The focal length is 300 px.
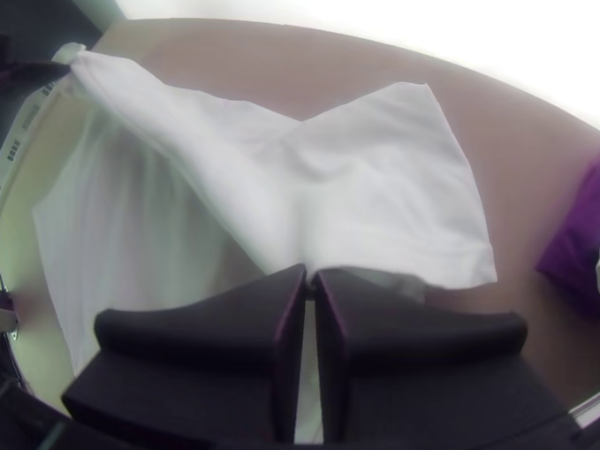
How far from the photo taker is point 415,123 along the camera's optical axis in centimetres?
22.0

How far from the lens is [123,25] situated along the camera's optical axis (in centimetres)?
50.4

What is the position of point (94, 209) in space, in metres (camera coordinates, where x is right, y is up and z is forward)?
(-0.269, 0.012, 0.331)

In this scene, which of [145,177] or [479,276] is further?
[145,177]

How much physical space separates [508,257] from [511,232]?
0.022 metres

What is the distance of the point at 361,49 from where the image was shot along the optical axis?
0.968 ft

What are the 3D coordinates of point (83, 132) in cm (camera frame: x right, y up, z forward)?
(-38.2, 14.9, 41.3)

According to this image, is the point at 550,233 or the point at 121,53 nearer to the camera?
the point at 550,233

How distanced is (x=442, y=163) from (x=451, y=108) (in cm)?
8.7

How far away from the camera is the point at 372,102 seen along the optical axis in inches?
9.17

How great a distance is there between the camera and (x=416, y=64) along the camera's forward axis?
0.892 ft

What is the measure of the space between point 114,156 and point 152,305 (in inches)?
8.74

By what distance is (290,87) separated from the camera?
1.004 ft

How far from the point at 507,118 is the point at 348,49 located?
0.190 meters

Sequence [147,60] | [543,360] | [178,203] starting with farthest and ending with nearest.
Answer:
[147,60] > [178,203] > [543,360]

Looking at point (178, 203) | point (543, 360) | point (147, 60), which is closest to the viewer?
point (543, 360)

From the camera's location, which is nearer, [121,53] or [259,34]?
[259,34]

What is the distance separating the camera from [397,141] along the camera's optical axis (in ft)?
0.722

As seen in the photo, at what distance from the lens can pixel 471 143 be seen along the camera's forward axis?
0.238m

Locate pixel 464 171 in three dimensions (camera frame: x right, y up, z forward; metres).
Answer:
(0.124, 0.038, 0.203)

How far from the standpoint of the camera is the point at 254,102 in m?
0.313

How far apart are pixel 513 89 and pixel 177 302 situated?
40.2cm
